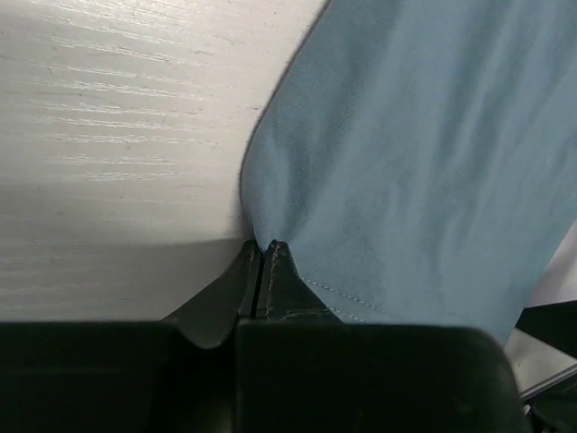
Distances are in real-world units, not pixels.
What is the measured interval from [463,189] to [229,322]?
0.16 meters

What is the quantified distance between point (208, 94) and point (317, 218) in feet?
0.20

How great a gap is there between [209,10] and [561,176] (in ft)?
0.76

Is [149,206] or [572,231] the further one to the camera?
[572,231]

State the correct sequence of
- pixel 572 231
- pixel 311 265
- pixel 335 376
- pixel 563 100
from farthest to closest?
pixel 572 231
pixel 563 100
pixel 311 265
pixel 335 376

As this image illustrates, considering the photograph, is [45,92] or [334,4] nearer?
[45,92]

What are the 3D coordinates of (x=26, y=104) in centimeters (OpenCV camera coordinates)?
(-6.0, -2.6, 9.5)

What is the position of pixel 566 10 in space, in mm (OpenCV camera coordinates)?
(124, -92, 188)

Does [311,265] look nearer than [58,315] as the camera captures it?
No

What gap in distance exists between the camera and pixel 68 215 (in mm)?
111

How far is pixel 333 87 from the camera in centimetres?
13.6

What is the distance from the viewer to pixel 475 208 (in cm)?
21.3

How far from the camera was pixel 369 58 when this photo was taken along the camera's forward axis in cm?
13.7

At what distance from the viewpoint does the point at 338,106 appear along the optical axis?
139mm

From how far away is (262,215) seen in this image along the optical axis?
141mm

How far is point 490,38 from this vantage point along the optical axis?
0.550ft

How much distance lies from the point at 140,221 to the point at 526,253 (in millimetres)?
241

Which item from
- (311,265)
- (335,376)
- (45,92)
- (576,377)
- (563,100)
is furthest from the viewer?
(576,377)

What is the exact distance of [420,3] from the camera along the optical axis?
5.52 inches

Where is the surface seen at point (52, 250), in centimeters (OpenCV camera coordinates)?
(-6.3, 0.9, 11.3)

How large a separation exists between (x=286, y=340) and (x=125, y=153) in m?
0.09

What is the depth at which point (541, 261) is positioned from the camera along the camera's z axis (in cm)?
28.4

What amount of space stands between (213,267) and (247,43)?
0.07 m
